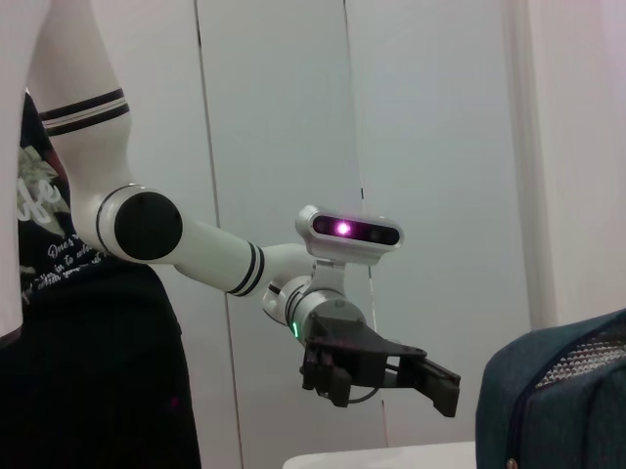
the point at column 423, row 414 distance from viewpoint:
61.3 in
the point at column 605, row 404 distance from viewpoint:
12.2 in
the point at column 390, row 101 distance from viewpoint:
58.6 in
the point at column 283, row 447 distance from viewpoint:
62.9 in
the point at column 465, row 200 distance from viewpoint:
57.7 in
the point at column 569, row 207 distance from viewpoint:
47.5 in
